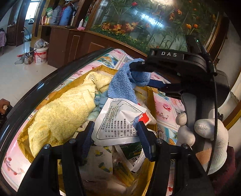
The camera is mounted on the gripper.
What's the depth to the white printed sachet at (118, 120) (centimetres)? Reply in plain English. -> About 10.9 cm from the camera.
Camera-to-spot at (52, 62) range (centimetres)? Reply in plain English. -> Approximately 128.9 cm.
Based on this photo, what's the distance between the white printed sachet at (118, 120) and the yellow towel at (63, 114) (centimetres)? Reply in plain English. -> It's about 7.2 cm.
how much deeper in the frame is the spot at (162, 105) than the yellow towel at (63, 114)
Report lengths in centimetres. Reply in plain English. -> 23.4 cm behind.
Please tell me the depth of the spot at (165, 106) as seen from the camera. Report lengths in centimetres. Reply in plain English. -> It's about 34.4 cm away.
